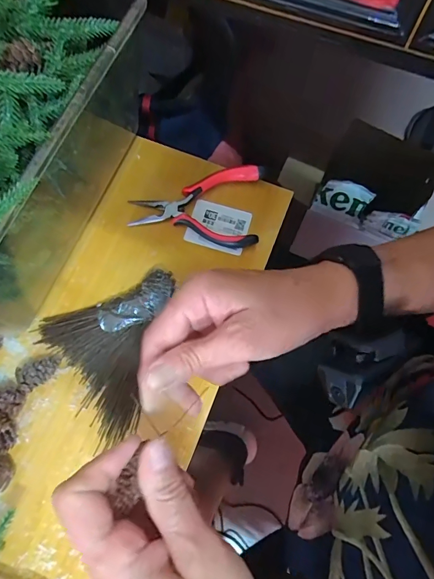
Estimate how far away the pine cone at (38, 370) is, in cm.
33.6
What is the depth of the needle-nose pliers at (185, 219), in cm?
39.5
